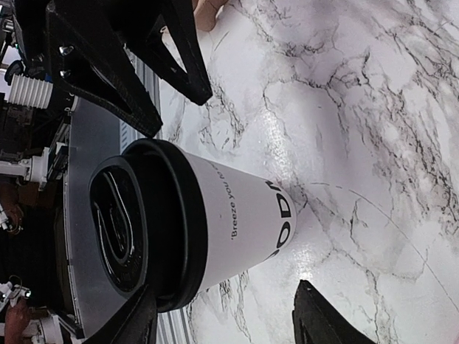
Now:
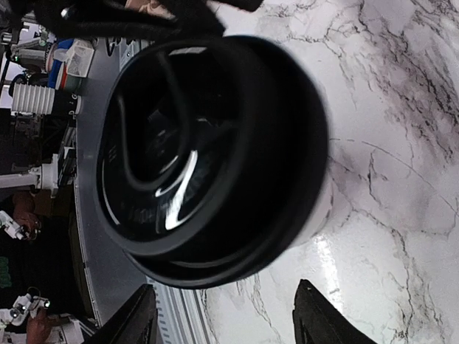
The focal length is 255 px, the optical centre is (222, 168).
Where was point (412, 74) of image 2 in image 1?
[404, 133]
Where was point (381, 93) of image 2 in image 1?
[372, 147]
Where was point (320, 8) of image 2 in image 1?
[327, 54]
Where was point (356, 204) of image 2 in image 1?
[337, 245]
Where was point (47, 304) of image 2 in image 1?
[28, 294]
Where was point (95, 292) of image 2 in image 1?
[78, 290]
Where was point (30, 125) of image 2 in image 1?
[22, 112]
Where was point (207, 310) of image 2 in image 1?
[191, 321]
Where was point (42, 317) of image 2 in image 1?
[21, 306]
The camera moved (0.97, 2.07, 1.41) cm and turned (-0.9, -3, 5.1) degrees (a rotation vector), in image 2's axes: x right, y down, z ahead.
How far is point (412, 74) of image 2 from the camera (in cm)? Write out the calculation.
Match in image 1: (404, 133)
Lens distortion: too large to triangulate
Estimated depth ≈ 11.7 cm
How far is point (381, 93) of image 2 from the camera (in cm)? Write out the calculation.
Match in image 1: (372, 147)
Lens distortion: too large to triangulate
Estimated depth ≈ 13.3 cm
